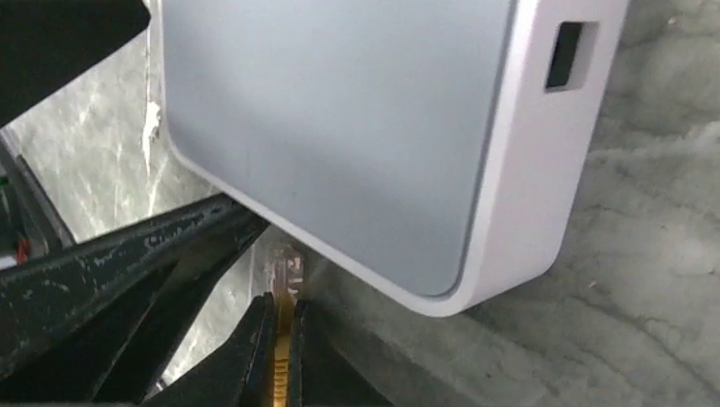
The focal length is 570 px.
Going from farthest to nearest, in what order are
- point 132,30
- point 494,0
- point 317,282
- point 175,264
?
point 132,30 → point 317,282 → point 175,264 → point 494,0

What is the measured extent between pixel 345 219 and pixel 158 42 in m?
0.133

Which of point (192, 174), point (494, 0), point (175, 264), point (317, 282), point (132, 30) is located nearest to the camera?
point (494, 0)

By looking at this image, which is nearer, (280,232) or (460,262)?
(460,262)

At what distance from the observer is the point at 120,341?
120mm

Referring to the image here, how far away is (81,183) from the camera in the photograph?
305 millimetres

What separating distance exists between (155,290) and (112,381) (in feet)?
0.097

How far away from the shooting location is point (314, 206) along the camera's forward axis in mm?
101

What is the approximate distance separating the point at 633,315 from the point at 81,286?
0.094 metres

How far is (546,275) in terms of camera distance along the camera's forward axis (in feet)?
0.316

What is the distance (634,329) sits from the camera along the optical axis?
3.42 inches

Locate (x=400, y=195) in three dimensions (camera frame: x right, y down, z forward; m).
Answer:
(0.006, -0.001, 0.085)

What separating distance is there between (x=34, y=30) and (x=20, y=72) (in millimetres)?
14

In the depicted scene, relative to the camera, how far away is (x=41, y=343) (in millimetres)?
91

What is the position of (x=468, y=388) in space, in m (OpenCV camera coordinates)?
(0.022, 0.037, 0.114)

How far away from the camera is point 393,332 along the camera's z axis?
128 mm

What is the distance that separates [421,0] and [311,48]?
2.4 centimetres

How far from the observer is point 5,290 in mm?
92

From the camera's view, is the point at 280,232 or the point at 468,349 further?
the point at 280,232

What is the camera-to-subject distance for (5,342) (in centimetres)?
8.7

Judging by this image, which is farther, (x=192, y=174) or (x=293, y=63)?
(x=192, y=174)

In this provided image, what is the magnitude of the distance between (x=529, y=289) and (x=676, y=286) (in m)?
0.023

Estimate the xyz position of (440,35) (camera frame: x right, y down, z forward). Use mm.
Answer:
(10, -21, 75)
